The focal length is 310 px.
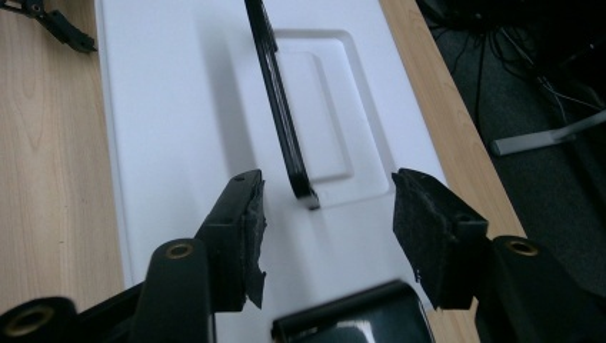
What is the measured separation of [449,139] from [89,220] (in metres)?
0.396

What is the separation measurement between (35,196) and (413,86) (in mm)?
412

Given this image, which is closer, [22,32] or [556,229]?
[22,32]

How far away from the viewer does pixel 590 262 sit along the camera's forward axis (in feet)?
4.085

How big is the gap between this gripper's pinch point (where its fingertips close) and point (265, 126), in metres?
0.115

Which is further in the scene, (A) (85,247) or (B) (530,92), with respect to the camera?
(B) (530,92)

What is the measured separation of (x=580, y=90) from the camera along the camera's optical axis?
1.479 meters

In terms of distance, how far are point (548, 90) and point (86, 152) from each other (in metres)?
1.827

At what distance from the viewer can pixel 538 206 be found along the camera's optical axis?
49.14 inches

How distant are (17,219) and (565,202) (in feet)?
5.598

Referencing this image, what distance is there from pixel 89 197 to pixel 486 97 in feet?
4.834

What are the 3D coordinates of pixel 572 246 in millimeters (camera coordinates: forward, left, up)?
(1242, -1087, -304)

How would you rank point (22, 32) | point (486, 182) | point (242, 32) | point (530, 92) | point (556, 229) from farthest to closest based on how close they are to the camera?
point (530, 92), point (556, 229), point (486, 182), point (22, 32), point (242, 32)

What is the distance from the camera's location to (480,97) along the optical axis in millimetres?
1310

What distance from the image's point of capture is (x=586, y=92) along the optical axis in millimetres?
1473

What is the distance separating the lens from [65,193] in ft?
0.838

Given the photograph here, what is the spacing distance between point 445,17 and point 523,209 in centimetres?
84.6

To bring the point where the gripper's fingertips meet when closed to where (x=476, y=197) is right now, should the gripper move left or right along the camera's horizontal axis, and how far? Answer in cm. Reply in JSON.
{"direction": "right", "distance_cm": 20.4}

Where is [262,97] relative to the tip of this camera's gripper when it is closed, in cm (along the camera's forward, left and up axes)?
(10.9, 3.8, 5.9)

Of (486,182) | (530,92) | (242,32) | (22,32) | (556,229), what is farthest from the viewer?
(530,92)

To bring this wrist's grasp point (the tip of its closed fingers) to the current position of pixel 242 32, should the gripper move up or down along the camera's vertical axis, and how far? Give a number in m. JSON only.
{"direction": "up", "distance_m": 0.112}

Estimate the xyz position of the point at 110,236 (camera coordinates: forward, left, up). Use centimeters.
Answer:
(25.6, 15.9, -5.4)

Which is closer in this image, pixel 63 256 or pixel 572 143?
pixel 63 256

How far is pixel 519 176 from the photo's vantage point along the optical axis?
126.7 centimetres

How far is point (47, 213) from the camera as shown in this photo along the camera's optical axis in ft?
0.813

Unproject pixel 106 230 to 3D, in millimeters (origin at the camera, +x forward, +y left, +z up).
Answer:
(256, 162, -49)

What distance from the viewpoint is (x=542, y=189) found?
128.4cm
